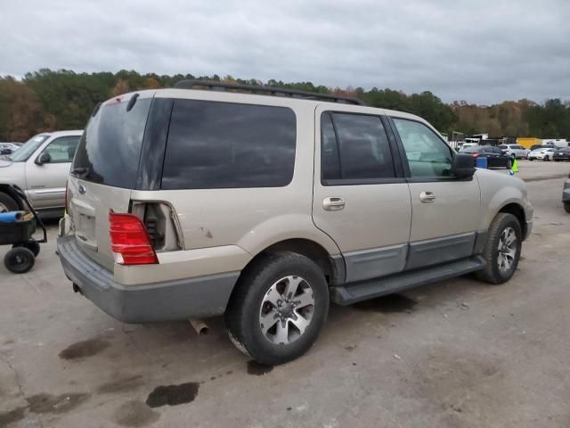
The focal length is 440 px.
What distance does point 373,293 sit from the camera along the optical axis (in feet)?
12.1

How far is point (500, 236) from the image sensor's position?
4922 millimetres

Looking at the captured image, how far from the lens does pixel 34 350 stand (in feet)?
11.5

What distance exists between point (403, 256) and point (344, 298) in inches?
29.9

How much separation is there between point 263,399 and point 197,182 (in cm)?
145

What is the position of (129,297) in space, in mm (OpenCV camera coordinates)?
(-935, 501, 2670)

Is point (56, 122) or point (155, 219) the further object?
point (56, 122)

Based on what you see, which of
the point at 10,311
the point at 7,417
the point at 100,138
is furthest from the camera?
the point at 10,311

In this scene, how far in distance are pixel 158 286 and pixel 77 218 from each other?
1.22m

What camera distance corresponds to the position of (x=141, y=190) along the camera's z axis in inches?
105

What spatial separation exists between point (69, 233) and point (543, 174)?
80.6 ft

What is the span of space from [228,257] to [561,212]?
10307 mm

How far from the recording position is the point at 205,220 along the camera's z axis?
2789mm

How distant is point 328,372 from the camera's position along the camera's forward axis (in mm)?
3178

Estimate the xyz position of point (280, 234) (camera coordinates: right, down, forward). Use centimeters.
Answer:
(-3, 14, 309)

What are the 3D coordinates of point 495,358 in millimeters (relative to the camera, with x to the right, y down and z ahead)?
(1606, 1097, 3385)

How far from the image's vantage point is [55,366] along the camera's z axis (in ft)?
10.7

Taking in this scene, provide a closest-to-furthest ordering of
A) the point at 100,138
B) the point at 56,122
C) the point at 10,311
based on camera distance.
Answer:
the point at 100,138, the point at 10,311, the point at 56,122

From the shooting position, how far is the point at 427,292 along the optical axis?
4883 mm

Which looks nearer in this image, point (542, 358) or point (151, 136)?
point (151, 136)

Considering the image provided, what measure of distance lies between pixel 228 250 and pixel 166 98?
3.41ft

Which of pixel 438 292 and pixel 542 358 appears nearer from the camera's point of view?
pixel 542 358

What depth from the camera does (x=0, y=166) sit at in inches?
318
